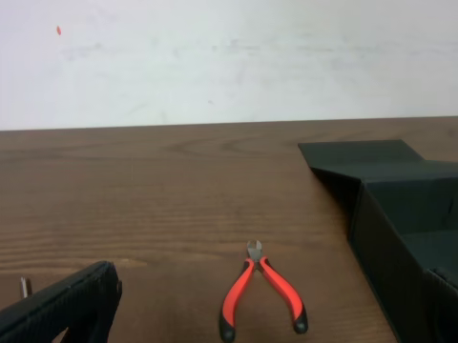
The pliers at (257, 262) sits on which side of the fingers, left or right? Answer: Left, I think.
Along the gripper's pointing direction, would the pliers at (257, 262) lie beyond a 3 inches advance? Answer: Yep
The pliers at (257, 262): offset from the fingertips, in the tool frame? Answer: The gripper should go 0.5 inches to the left, 5.8 inches down and 6.7 inches forward.
